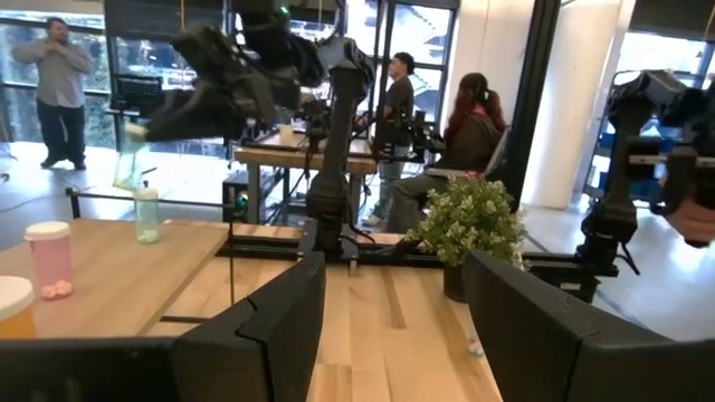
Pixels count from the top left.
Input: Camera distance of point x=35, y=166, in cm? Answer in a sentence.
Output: From the lens, point x=35, y=166 is about 393.3 centimetres away.
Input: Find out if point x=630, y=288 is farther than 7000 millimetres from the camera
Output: No
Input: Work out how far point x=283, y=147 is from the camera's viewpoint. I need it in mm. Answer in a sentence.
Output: Point x=283, y=147 has a depth from the camera of 2117 millimetres.
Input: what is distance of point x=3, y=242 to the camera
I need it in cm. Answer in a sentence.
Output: The z-distance from the camera to point x=3, y=242 is 238.4 centimetres.
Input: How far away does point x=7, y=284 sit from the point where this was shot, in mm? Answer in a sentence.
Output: In camera coordinates, point x=7, y=284 has a depth of 204 millimetres.
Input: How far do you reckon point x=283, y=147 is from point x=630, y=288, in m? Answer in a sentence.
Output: Measured in 3D, the distance from point x=283, y=147 to point x=630, y=288 is 2.817 metres.
